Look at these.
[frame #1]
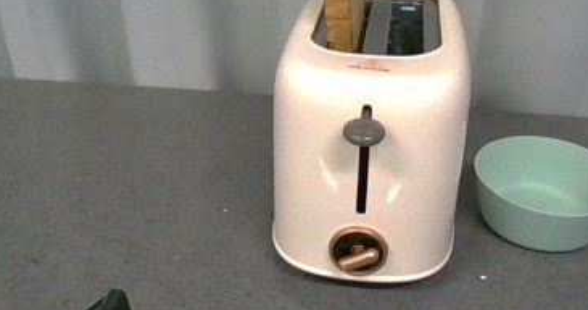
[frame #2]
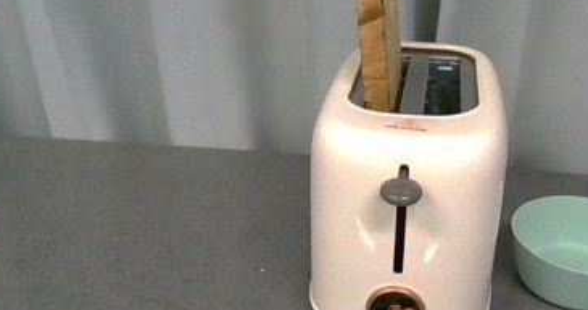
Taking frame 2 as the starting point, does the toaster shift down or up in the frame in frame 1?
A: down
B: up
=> B
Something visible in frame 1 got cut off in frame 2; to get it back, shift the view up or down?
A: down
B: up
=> A
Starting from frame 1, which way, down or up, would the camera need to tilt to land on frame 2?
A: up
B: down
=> A
